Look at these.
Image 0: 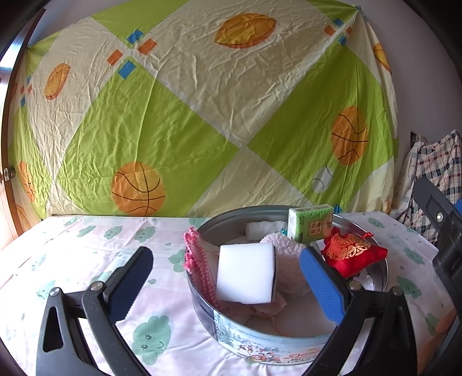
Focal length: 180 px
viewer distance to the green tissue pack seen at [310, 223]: 22 cm.
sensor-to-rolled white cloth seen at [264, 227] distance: 32 cm.
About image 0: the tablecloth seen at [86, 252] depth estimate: 27 cm.
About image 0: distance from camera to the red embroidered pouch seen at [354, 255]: 16 cm.
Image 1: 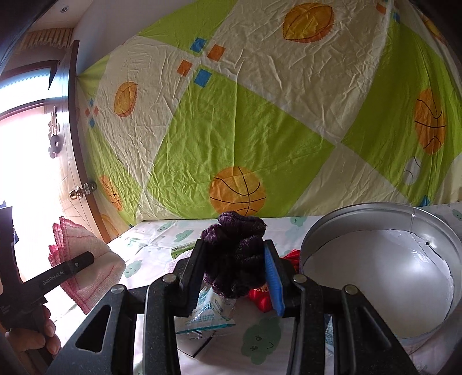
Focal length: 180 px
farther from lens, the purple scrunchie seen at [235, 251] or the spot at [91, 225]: The spot at [91, 225].
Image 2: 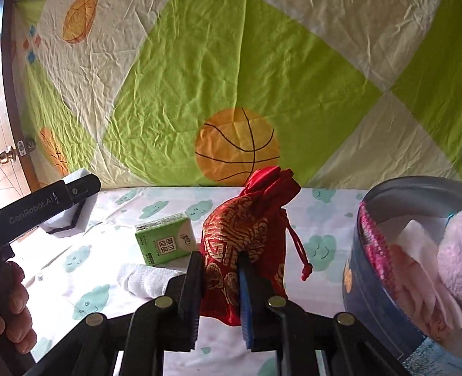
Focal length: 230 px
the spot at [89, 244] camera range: 32 cm.
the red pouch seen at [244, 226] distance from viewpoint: 12 cm.
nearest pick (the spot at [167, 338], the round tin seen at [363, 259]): The spot at [167, 338].
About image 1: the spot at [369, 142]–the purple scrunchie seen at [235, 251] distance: 38 cm.
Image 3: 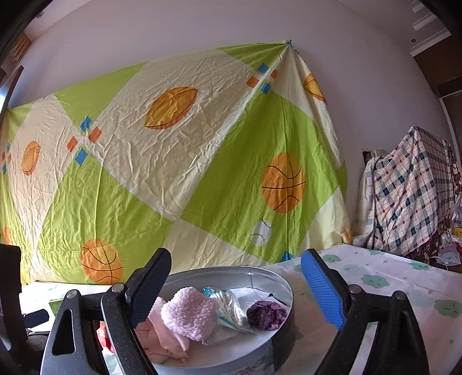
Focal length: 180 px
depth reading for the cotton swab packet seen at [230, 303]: 23 cm.
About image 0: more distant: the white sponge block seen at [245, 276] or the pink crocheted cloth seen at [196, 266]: The pink crocheted cloth.
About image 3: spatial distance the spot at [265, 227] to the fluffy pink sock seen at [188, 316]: 33 cm.
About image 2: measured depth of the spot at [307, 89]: 29 cm.
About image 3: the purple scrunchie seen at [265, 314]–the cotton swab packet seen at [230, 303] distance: 5 cm.
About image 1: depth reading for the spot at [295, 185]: 39 cm.
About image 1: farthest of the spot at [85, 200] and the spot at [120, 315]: The spot at [85, 200].
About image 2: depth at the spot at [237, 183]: 42 cm.
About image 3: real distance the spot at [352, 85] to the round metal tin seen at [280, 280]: 83 cm.
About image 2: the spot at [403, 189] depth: 23 cm.
